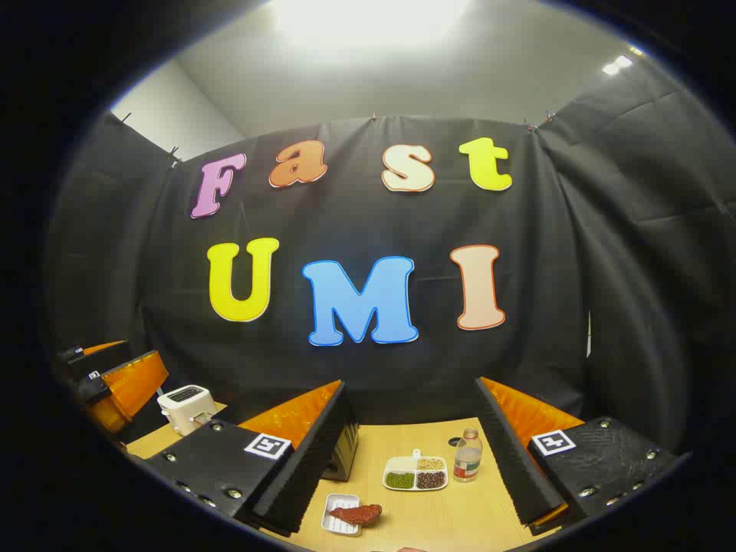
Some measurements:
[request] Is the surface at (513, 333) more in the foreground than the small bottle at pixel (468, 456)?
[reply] No.
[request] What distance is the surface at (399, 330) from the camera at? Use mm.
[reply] 742 millimetres.
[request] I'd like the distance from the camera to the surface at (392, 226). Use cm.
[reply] 78.7 centimetres.
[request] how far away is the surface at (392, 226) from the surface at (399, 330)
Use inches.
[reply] 14.8 inches.
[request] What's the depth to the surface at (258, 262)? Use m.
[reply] 0.799 metres.
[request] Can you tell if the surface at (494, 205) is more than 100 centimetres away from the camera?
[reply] No.
